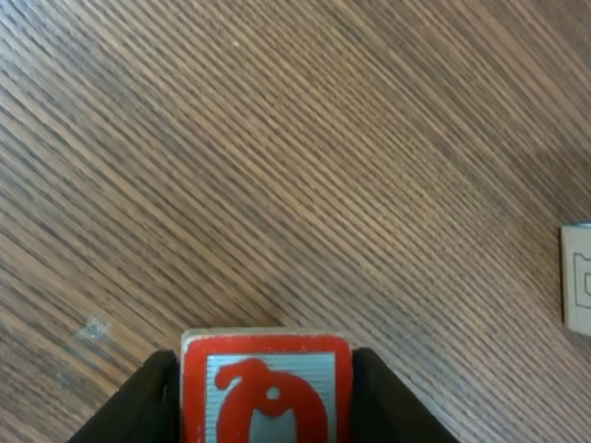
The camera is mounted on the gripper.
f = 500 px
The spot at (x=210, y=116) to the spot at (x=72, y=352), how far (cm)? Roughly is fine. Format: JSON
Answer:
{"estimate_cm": 6}
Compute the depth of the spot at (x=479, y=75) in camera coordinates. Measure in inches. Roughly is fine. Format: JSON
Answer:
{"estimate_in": 5}
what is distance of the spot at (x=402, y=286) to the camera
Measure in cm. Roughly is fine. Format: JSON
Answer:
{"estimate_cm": 13}
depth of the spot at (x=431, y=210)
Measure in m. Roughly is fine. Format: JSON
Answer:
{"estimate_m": 0.14}
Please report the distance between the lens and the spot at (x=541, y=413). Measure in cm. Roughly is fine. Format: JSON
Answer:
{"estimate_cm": 15}
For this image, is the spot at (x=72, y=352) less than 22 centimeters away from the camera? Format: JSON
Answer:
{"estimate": true}
